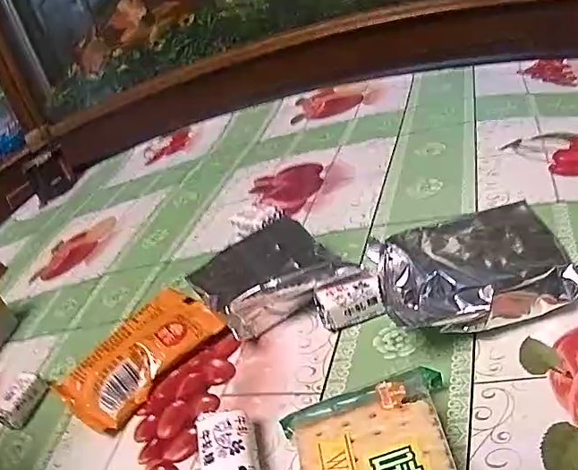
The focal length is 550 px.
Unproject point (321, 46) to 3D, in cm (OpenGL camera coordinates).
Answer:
(6.0, 42.8, -118.8)

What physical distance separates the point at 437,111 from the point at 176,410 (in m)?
0.324

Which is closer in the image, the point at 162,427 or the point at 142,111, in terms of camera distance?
the point at 162,427

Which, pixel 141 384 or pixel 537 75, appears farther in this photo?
pixel 537 75

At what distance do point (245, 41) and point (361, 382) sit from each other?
119.0 cm

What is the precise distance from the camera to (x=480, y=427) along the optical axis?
6.72 inches

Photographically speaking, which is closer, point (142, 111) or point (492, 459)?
point (492, 459)

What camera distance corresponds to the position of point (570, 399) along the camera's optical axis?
0.546ft

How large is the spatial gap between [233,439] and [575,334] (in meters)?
0.137

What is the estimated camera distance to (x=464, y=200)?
0.999 feet

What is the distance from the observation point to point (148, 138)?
55.21 inches

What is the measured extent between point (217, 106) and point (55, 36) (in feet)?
1.831

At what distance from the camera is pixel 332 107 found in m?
0.528

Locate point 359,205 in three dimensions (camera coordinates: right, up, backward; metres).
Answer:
(0.043, 0.019, -0.340)

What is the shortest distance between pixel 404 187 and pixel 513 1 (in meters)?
0.918

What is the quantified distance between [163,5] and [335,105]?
0.924 meters

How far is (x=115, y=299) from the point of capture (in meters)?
0.351

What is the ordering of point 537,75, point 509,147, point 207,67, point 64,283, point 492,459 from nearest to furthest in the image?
point 492,459, point 509,147, point 64,283, point 537,75, point 207,67

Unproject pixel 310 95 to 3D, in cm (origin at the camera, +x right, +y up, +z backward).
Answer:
(2.0, 15.2, -58.3)

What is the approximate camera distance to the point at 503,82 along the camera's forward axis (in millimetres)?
462

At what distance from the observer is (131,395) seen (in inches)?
9.63

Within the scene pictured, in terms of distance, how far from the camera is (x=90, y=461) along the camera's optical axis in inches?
8.89

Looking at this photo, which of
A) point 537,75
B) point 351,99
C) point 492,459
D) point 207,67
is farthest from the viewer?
point 207,67
